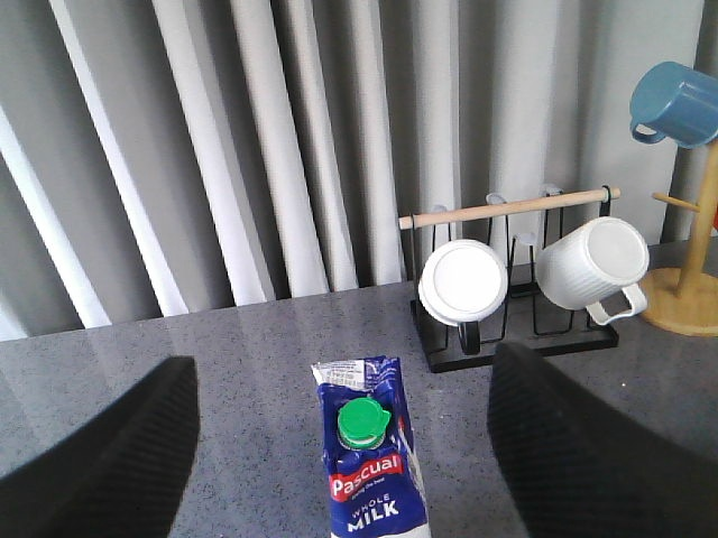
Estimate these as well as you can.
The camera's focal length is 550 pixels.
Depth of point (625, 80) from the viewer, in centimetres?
Approximately 70.6 centimetres.
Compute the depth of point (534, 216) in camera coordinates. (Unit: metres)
Approximately 0.712 metres.
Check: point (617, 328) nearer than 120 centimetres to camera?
Yes.
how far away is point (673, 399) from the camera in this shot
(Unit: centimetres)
Approximately 58.7 centimetres.
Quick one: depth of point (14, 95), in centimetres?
Approximately 63.1 centimetres.
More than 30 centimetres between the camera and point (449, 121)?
Yes.
